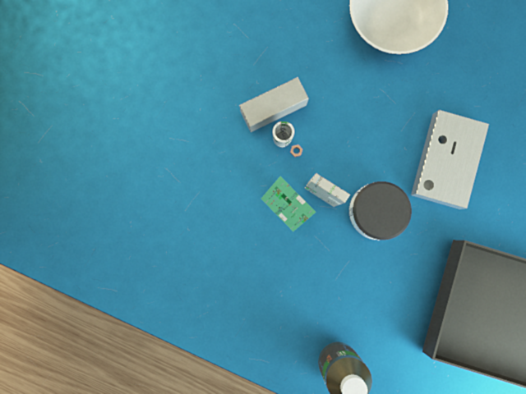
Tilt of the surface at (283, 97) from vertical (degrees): 90
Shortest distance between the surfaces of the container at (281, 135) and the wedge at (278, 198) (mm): 50
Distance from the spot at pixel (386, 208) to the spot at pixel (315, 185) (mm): 120
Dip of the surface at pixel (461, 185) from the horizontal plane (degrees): 0
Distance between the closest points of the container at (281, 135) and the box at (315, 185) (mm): 62
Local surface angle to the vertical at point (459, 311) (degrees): 90
